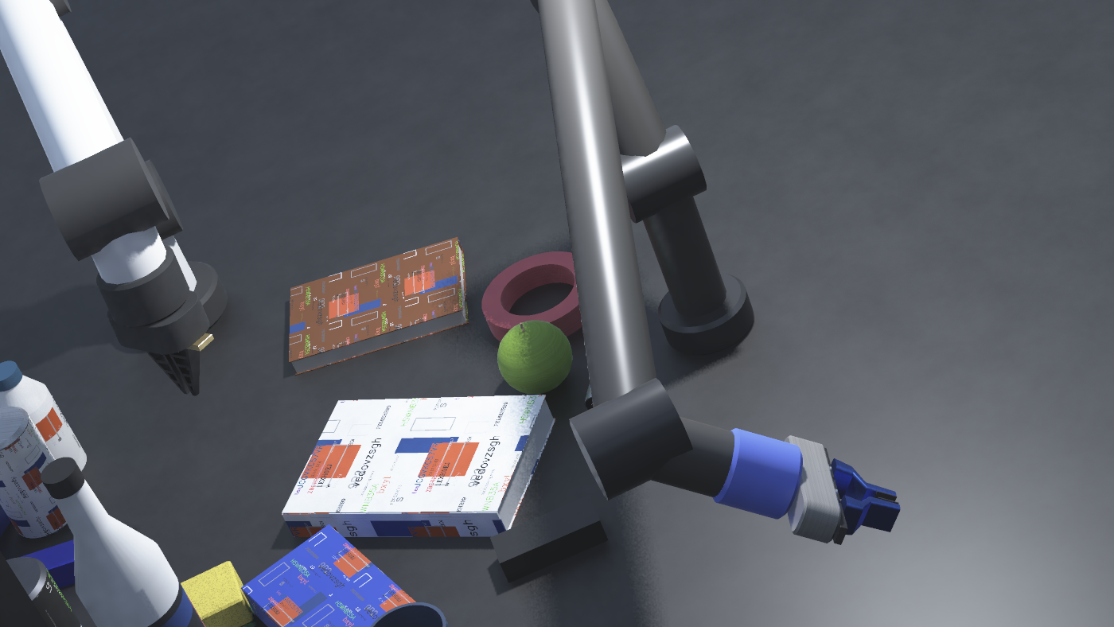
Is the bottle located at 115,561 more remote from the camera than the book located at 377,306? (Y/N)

N

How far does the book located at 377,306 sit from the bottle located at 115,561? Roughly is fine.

Approximately 2ft

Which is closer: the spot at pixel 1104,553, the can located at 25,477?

The spot at pixel 1104,553

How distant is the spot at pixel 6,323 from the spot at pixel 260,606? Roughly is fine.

Approximately 2ft

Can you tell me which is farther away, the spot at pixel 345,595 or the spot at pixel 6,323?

The spot at pixel 6,323

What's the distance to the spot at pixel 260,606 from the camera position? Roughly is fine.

Approximately 7ft

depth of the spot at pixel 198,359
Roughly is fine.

Approximately 7ft

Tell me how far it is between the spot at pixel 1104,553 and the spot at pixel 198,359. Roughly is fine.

Approximately 3ft

